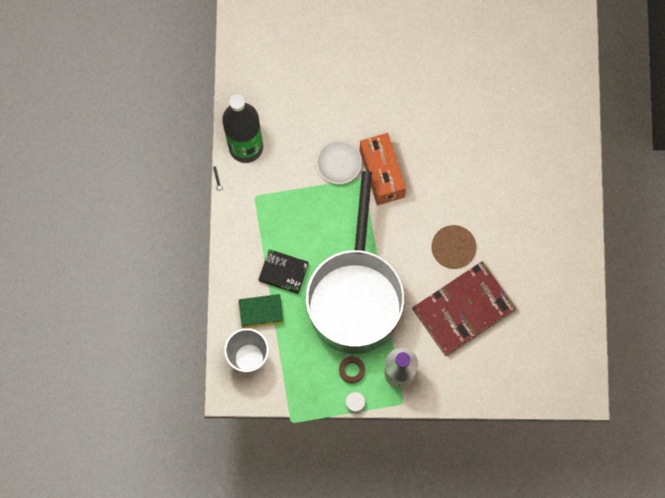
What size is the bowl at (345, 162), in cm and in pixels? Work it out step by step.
Actual span ≈ 9.5 cm
Endpoints: (317, 162), (361, 162)
Span in pixels = 361 - 317 = 44 px
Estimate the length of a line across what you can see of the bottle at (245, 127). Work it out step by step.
Actual span ≈ 7.2 cm
Endpoints: (225, 132), (259, 124)
Span in pixels = sqrt((259 - 225)^2 + (132 - 124)^2) = 35 px
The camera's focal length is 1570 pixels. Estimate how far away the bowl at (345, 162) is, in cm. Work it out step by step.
Distance from the camera = focal length * actual span / span in pixels = 1570 * 9.5 / 44 = 339.0 cm
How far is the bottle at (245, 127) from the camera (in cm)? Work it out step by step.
Distance from the camera = focal length * actual span / span in pixels = 1570 * 7.2 / 35 = 323.0 cm
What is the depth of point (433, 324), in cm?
330.3
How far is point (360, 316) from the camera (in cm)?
332.9
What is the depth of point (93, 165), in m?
4.113
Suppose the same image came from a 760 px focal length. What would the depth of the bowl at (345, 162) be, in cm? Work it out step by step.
Distance from the camera = focal length * actual span / span in pixels = 760 * 9.5 / 44 = 164.1 cm
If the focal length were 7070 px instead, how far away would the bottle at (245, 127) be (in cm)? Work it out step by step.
Distance from the camera = focal length * actual span / span in pixels = 7070 * 7.2 / 35 = 1454.4 cm
